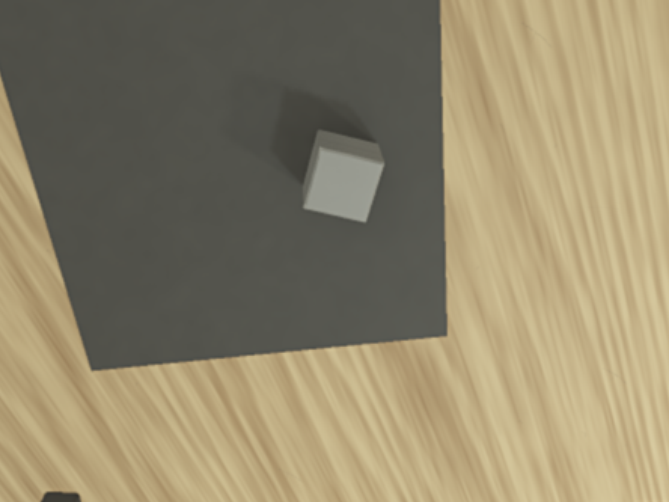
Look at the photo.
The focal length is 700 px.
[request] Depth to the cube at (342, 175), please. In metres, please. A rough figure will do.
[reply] 0.32 metres.
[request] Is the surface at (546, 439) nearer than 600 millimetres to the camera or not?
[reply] Yep.
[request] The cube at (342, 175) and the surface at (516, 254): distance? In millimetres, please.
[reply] 113 millimetres.
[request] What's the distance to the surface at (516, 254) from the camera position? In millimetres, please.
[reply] 373 millimetres.
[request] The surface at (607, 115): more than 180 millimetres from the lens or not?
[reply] Yep.
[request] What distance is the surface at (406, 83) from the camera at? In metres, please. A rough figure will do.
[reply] 0.33 metres.
